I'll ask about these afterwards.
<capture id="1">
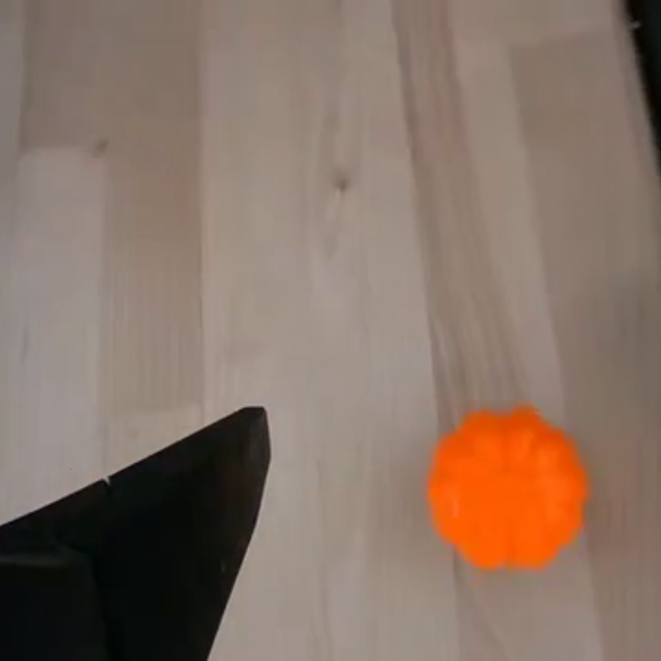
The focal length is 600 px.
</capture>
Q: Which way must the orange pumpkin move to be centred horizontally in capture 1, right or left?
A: left
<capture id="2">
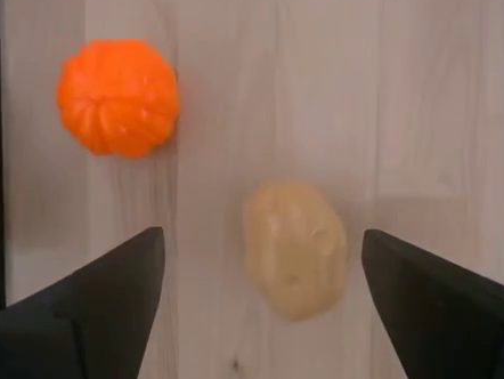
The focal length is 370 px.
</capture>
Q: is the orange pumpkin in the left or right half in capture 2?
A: left
